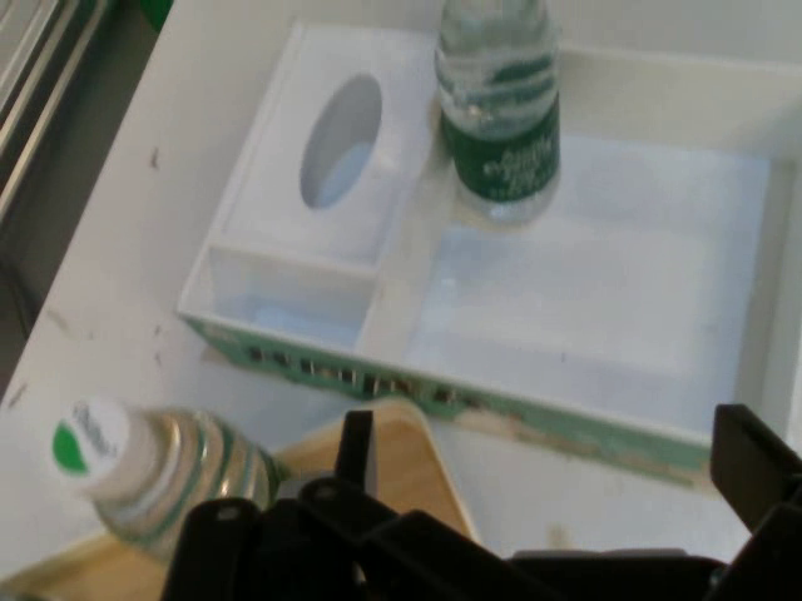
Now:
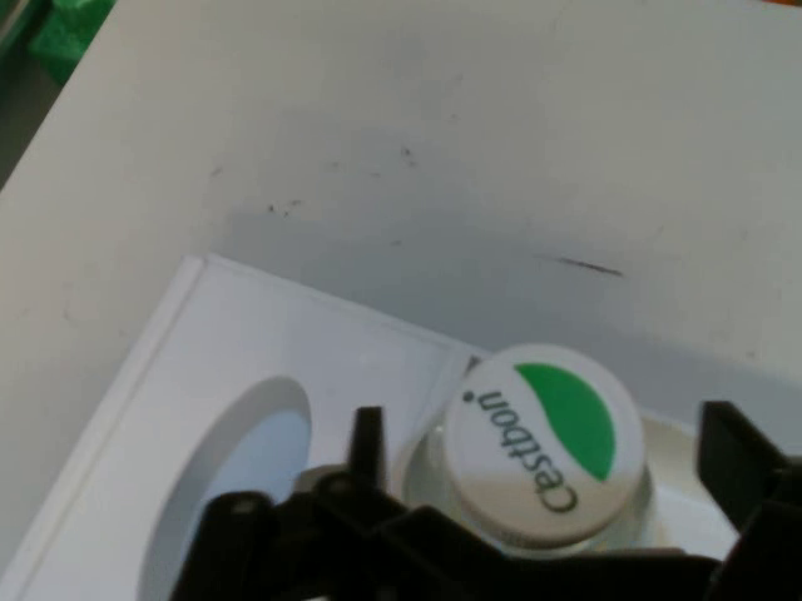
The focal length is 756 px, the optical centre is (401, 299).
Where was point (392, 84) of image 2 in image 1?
out of view
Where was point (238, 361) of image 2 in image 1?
[334, 75]
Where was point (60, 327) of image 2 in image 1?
[208, 128]
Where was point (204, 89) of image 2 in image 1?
out of view
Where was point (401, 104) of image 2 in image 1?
out of view
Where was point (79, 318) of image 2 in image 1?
[219, 121]
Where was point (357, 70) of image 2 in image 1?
out of view
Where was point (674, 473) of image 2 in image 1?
[601, 122]
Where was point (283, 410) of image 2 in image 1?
[362, 111]
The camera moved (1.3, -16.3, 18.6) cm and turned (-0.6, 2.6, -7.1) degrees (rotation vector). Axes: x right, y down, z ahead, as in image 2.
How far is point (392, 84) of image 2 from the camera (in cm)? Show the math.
Match in image 1: out of view, so can't triangulate
Depth by eye ≈ 40.0 cm
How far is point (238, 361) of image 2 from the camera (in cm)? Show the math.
Match in image 1: (334, 75)
Lens distortion: small
Corrected for the turn = (334, 75) rotated by (0.6, -2.6, 7.1) degrees = (328, 57)
Disparity in y = 57 − 361 = -304 px
Pixels from centre = 57 − 299 = -242 px
Depth = (focal length × move down − pixels from centre × move ahead) ÷ disparity = (756 × (-16.3) − (-242) × 18.6) ÷ (-304) = (-12322.8 − (-4501.2)) ÷ (-304) = -7821.6 ÷ (-304) = 25.7 cm
